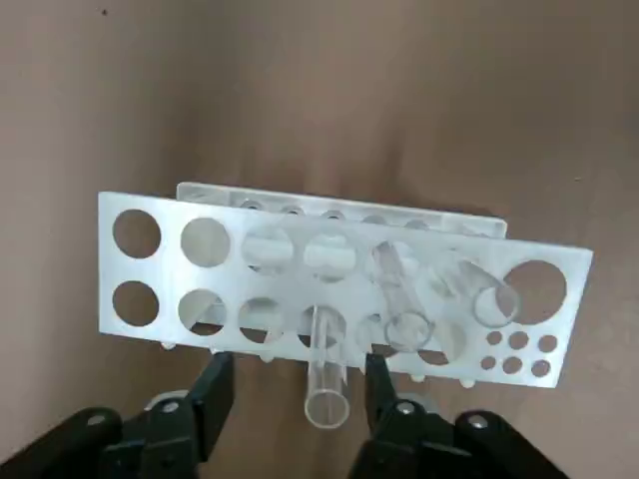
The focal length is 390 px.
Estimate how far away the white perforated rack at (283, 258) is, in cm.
17.8
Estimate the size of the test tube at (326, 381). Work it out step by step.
Physical size ≈ 5.1 cm
Opposite edges: (326, 307), (326, 428)
Size in the image = 428 − 307 = 121 px
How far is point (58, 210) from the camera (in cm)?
27.2
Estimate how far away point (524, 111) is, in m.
0.24
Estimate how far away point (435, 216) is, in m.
0.25
